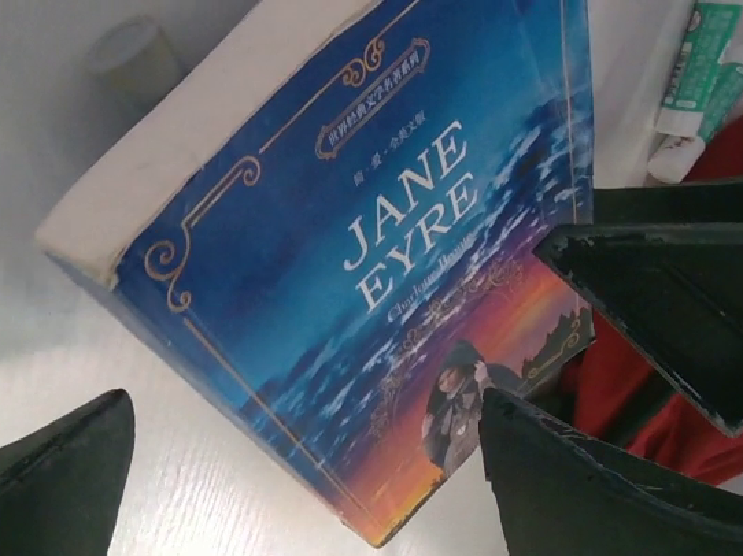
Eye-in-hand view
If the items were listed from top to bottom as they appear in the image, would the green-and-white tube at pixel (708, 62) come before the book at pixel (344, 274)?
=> yes
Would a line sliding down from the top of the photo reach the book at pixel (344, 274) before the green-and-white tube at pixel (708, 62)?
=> no
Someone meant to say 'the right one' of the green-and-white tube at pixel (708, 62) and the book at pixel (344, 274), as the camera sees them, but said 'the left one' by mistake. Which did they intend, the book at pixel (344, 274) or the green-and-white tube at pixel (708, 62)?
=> the green-and-white tube
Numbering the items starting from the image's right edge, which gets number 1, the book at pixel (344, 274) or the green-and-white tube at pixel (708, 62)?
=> the green-and-white tube
